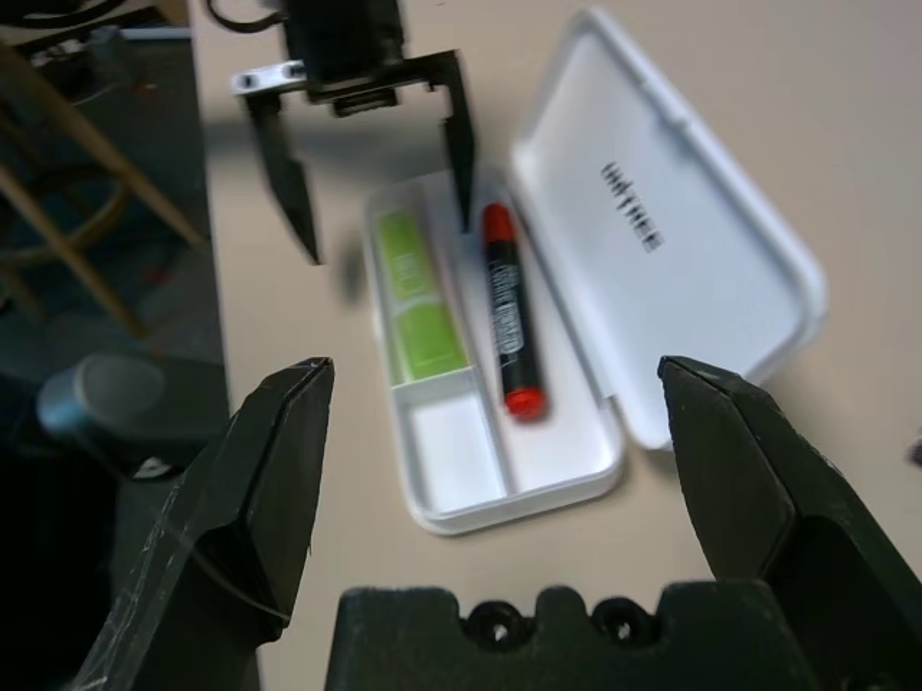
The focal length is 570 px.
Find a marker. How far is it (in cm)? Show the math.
Position in the image: (523, 392)
Opposite edges: (491, 315), (528, 308)
Size in pixels = √((528 - 491)² + (315 - 308)²) = 38 px
Actual size ≈ 1.6 cm
Depth = focal length × actual size / size in pixels = 570 × 1.6 / 38 = 24.0 cm
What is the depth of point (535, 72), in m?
0.39
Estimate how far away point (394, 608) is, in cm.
6.3
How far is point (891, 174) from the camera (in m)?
0.28
